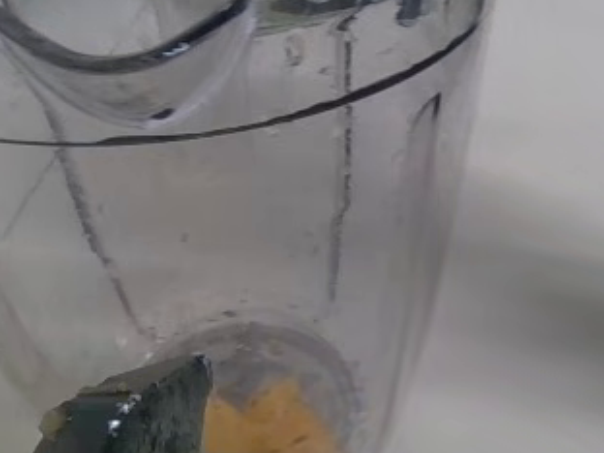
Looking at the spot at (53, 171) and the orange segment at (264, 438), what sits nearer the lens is the spot at (53, 171).
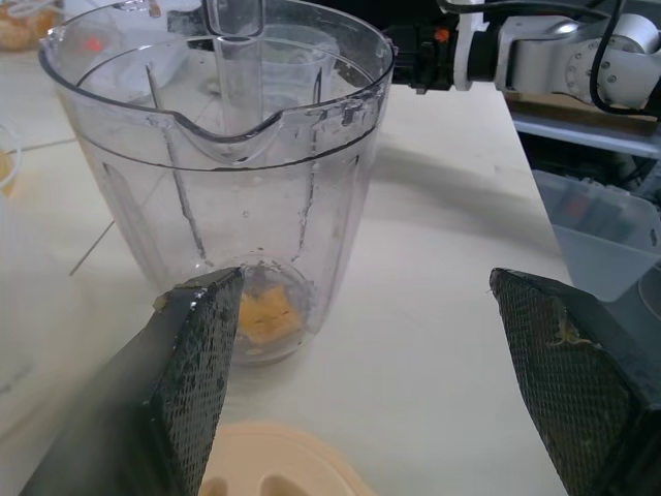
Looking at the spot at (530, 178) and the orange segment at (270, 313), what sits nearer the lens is the orange segment at (270, 313).
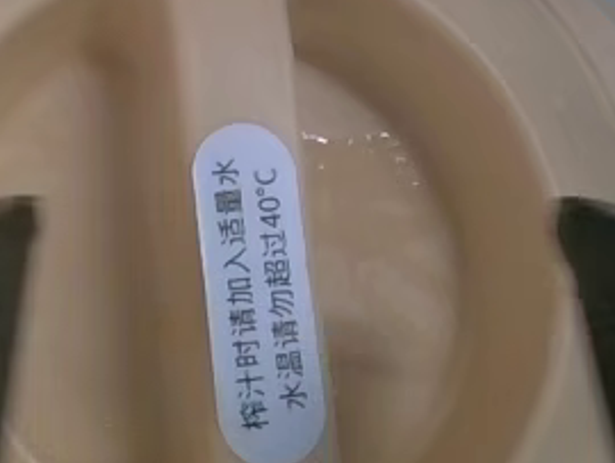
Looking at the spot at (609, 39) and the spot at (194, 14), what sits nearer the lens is the spot at (194, 14).
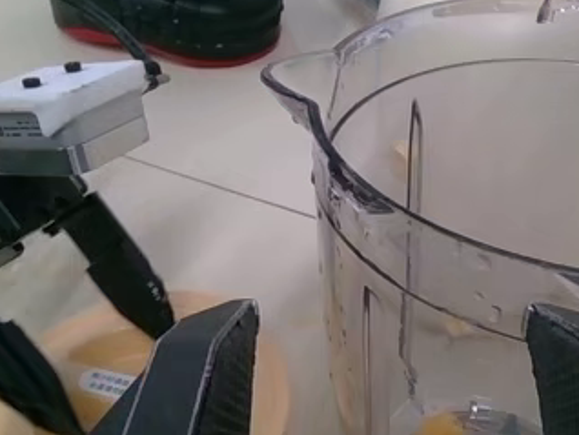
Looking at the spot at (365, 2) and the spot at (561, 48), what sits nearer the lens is the spot at (561, 48).
